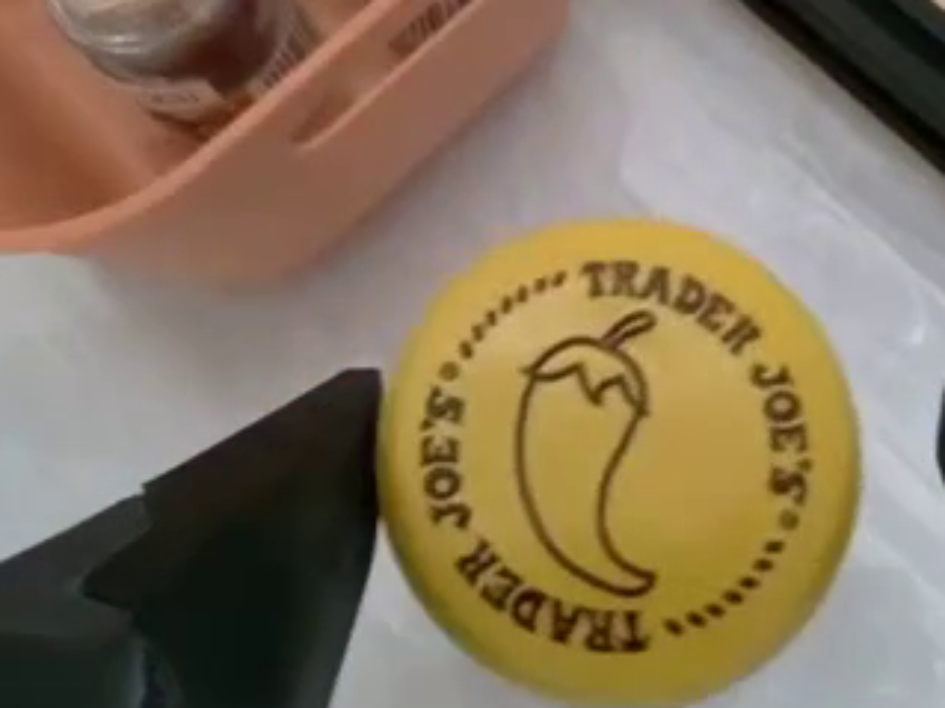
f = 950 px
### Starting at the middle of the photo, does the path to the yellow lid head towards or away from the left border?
Away from.

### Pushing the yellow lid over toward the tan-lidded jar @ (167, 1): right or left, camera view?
Left.

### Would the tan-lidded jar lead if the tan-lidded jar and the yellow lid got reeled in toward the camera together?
No.

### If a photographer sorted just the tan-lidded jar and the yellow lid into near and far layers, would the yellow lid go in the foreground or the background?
The foreground.

